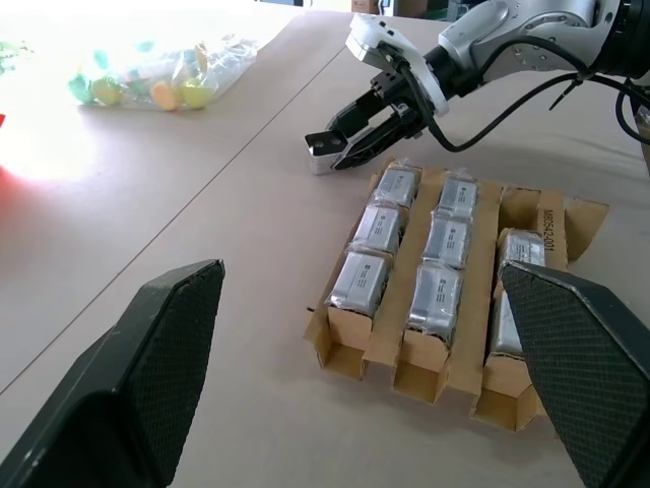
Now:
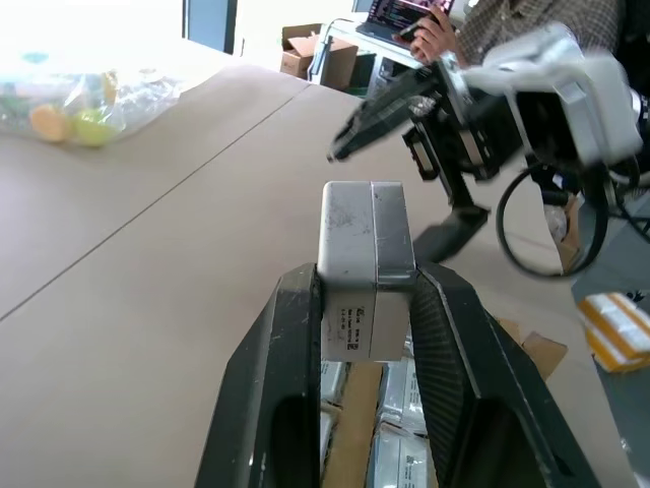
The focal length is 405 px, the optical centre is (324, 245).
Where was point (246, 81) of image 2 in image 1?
[313, 28]
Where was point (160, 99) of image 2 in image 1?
[242, 59]
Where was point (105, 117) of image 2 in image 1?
[202, 81]
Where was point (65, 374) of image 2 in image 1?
[206, 257]
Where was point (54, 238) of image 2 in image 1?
[183, 176]
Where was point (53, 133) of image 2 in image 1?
[168, 103]
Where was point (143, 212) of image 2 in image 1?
[241, 151]
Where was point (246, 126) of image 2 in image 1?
[316, 68]
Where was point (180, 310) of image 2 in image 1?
[276, 214]
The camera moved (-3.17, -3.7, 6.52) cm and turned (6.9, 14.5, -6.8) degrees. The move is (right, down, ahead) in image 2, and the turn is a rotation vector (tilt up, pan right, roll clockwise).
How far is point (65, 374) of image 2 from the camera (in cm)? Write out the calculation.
In image 1: (206, 257)
Lens distortion: small
Corrected for the turn = (206, 257) rotated by (-6.9, -14.5, 6.8) degrees = (78, 288)
Shift in y = 288 - 374 = -86 px
Pixels from centre = 288 - 245 = 43 px
Depth = (focal length × move down - pixels from centre × move ahead) / shift = (405 × (-3.7) - 43 × 6.52) / (-86) = (-1498.5 - 280.36) / (-86) = -1778.86 / (-86) = 20.7 cm
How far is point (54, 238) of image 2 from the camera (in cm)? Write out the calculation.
In image 1: (183, 176)
Lens distortion: small
Corrected for the turn = (183, 176) rotated by (-6.9, -14.5, 6.8) degrees = (66, 195)
Shift in y = 195 - 238 = -43 px
Pixels from centre = 195 - 245 = -50 px
Depth = (focal length × move down - pixels from centre × move ahead) / shift = (405 × (-3.7) - (-50) × 6.52) / (-43) = (-1498.5 - (-326)) / (-43) = -1172.5 / (-43) = 27.3 cm
